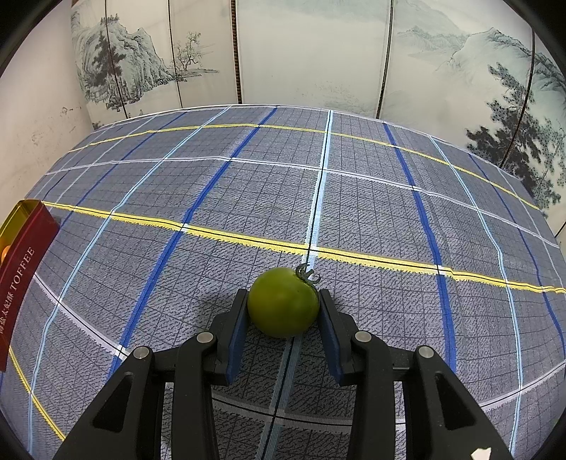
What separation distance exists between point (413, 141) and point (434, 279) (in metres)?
0.28

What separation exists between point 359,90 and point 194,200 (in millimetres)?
669

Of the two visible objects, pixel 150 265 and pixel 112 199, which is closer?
pixel 150 265

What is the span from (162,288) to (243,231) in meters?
0.07

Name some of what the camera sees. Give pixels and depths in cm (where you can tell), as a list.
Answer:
- painted folding screen (311, 53)
- green tomato (281, 306): 9.5 cm
- plaid tablecloth (354, 198): 18.8 cm

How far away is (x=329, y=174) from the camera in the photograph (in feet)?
0.69

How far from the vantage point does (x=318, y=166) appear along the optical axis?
222mm

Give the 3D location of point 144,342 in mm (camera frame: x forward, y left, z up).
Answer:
(106, 85, -64)

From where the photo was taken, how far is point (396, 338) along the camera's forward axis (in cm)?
10.8

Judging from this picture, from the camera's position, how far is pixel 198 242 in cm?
15.6

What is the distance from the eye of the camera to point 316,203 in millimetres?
182

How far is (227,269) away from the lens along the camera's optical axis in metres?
0.14

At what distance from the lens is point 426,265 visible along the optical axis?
0.14m

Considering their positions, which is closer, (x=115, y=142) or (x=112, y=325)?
(x=112, y=325)

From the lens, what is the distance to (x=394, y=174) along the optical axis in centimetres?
21.8

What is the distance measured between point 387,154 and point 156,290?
29.8cm

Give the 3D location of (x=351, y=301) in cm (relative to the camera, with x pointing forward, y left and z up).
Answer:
(12.6, -4.3, -3.8)
